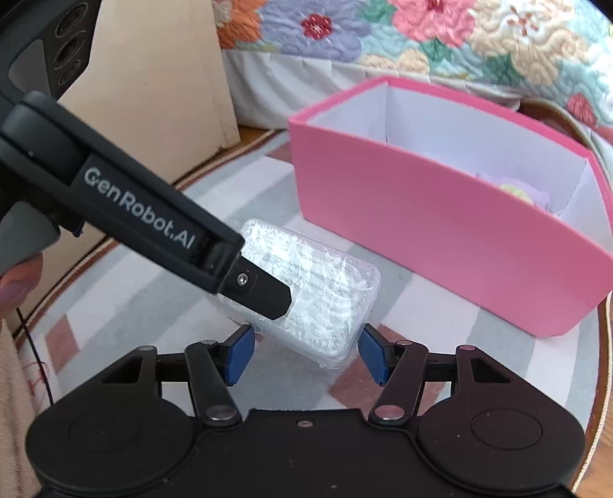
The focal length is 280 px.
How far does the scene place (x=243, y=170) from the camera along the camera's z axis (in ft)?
1.217

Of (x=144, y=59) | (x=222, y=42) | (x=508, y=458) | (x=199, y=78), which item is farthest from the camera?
(x=222, y=42)

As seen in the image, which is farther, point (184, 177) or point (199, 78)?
point (184, 177)

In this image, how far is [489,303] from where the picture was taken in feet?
0.642

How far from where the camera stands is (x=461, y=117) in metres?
0.275

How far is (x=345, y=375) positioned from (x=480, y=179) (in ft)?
0.516

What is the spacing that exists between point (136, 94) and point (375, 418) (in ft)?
1.283

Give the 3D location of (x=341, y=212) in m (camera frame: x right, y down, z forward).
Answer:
(0.032, -0.046, 0.247)

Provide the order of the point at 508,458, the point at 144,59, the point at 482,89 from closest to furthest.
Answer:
the point at 508,458 → the point at 144,59 → the point at 482,89

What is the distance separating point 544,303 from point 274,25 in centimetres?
47.9

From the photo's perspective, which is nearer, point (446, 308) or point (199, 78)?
point (446, 308)

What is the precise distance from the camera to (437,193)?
0.553 ft

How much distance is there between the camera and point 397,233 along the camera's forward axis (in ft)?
0.716

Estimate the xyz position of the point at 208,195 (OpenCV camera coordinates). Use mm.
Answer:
(-121, -88, 341)

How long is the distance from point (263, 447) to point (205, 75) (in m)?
0.433

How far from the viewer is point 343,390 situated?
18.3 centimetres

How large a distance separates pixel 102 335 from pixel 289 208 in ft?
0.785

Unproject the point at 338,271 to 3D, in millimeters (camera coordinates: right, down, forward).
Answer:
(16, 3, 138)

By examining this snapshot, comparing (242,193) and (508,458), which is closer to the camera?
(508,458)

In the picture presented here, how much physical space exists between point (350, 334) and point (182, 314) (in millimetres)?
168

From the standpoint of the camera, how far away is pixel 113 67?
0.706 ft

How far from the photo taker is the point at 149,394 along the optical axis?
0.189 feet

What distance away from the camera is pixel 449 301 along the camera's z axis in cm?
21.7
